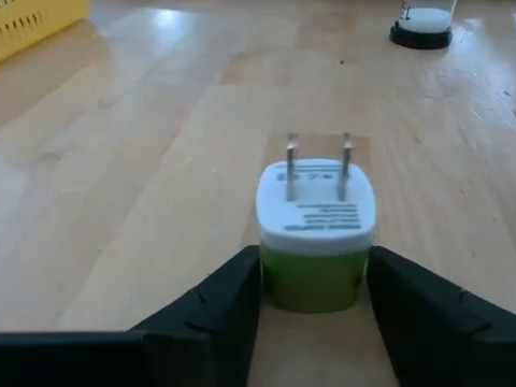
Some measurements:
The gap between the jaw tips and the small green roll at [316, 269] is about 2.2 cm.
